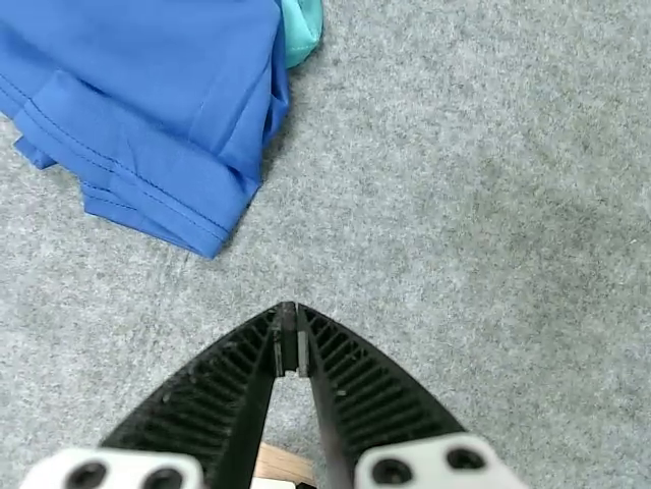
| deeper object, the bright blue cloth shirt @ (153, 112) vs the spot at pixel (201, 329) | the spot at pixel (201, 329) |
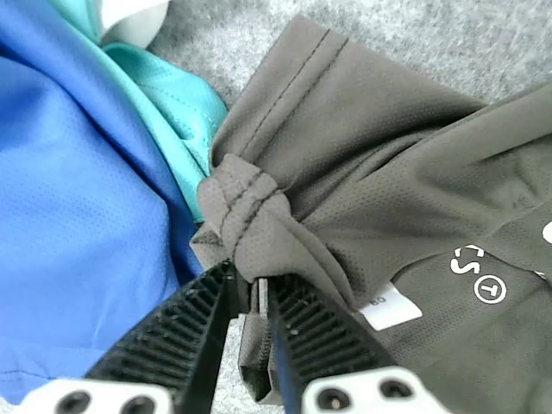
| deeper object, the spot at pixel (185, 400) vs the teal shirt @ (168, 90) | the teal shirt @ (168, 90) |
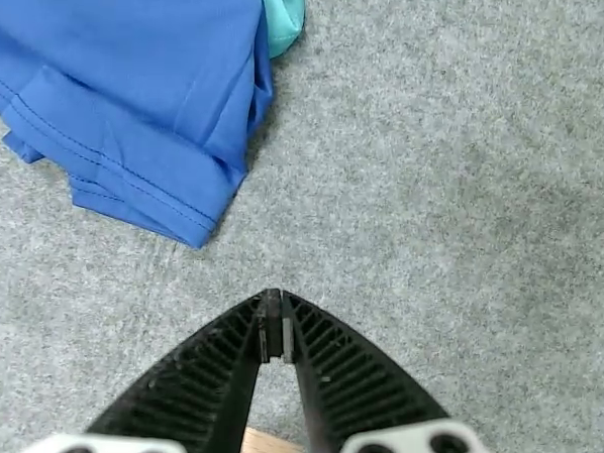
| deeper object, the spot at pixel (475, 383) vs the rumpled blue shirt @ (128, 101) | the spot at pixel (475, 383) |
